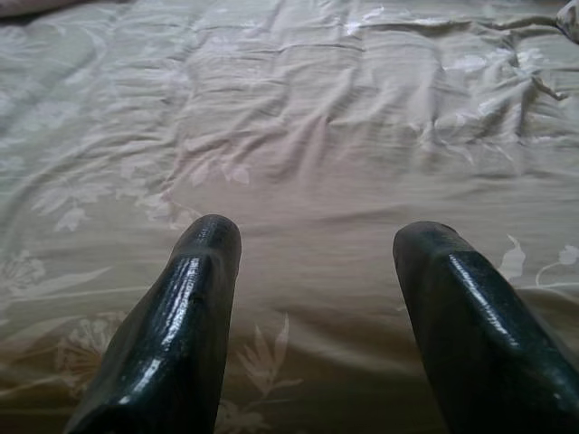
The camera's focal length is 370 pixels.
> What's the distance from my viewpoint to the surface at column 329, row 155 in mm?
~441 millimeters
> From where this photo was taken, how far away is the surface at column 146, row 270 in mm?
~331 millimeters
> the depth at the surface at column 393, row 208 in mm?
~388 millimeters
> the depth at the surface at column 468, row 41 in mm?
~668 millimeters
